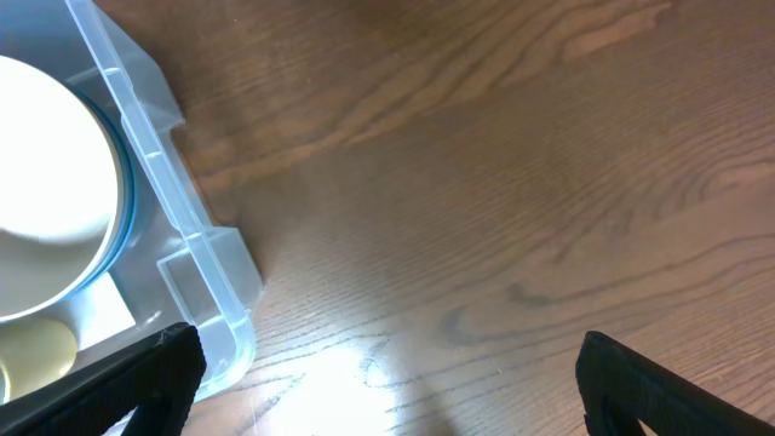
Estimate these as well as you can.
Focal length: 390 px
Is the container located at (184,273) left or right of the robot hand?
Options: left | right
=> left
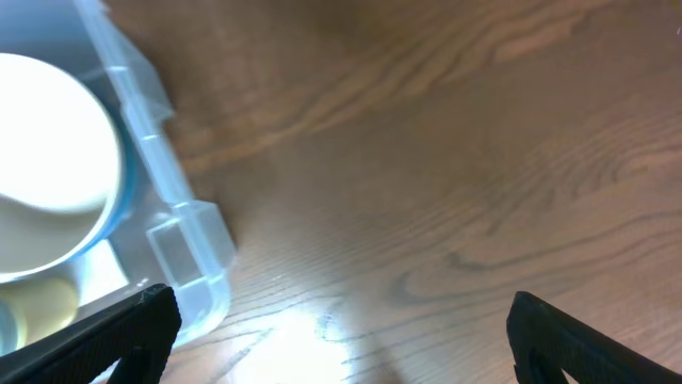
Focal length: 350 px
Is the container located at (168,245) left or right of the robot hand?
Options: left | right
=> left
